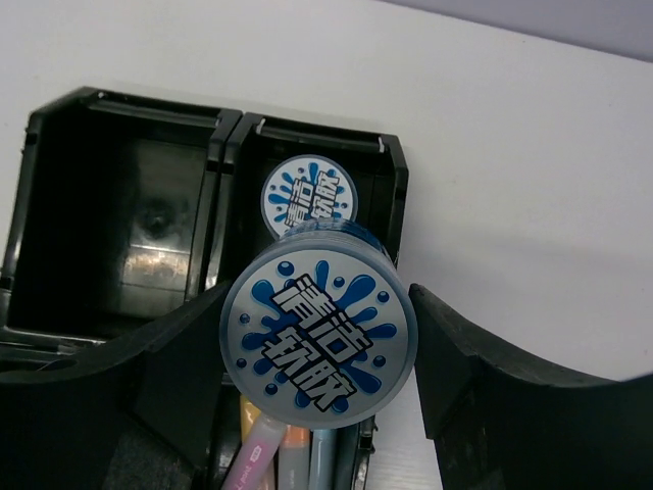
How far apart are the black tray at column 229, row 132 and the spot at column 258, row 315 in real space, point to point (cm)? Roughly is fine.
About 18 centimeters
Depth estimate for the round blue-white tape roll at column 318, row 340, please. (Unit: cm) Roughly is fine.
About 12 centimeters
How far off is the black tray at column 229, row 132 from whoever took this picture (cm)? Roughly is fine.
About 27 centimeters
